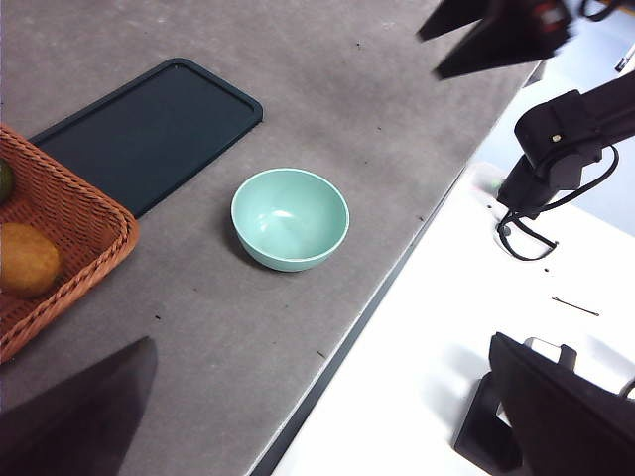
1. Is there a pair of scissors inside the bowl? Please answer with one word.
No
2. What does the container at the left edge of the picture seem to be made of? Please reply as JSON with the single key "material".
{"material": "woven wicker or a wicker-like material"}
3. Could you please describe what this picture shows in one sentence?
A wrist or gripper camera looks down at a grey tabletop holding a pale green bowl, a dark flat tray and a brown basket with round produce in it, with a white surface and some black equipment to the right.
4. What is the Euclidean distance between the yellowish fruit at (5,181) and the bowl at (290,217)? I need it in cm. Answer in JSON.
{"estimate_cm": 28.0}
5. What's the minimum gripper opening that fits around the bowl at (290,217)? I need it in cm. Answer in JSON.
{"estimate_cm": 12.2}
